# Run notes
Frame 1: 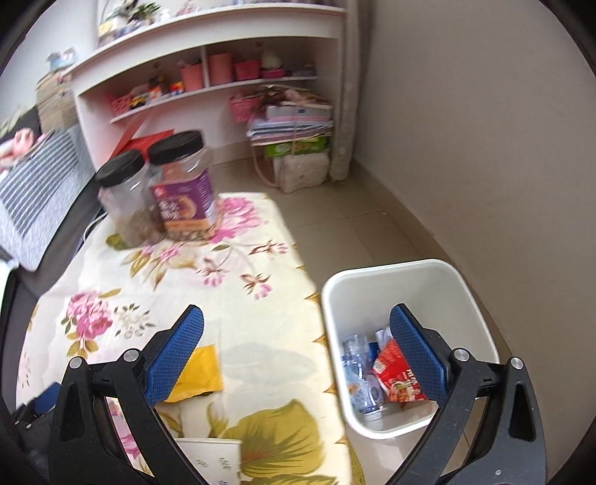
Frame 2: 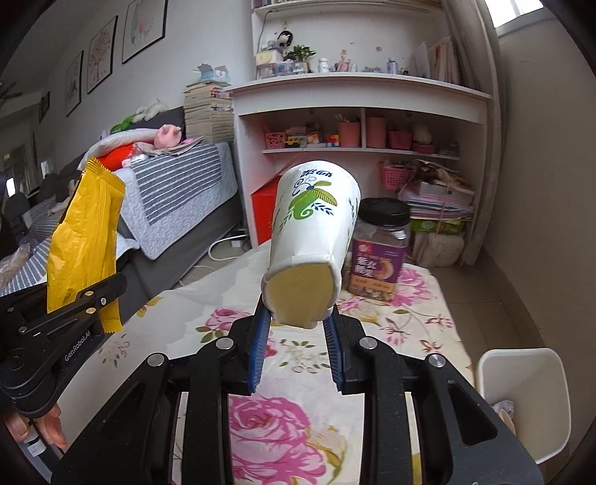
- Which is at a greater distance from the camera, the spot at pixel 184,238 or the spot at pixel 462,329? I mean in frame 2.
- the spot at pixel 184,238
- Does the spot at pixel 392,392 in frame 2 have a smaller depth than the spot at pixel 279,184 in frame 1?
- yes
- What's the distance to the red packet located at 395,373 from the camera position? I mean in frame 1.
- about 351 mm
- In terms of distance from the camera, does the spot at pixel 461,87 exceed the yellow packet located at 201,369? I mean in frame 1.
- yes
